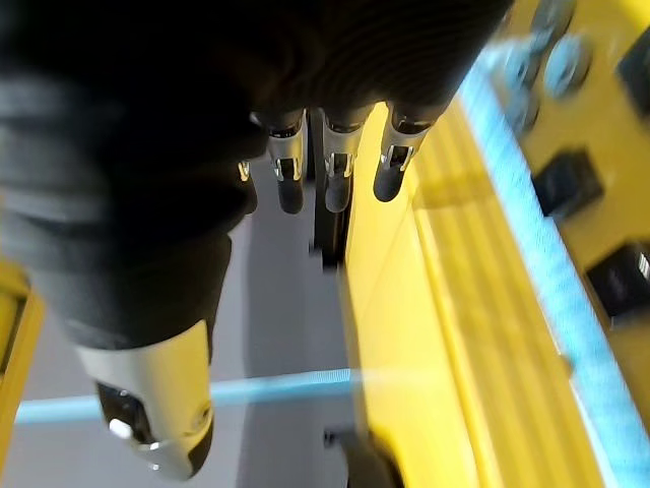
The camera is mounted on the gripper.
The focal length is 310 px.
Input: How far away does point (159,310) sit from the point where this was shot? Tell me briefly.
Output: Depth: 77 millimetres.
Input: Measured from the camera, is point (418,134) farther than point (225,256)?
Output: yep
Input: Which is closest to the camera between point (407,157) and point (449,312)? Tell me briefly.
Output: Pretty sure it's point (407,157).
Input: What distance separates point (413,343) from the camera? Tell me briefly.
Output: Somewhere near 277 millimetres.
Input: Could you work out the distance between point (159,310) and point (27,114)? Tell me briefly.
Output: Somewhere around 48 millimetres.
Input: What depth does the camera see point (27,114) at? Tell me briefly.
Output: Point (27,114) sits about 45 millimetres away.
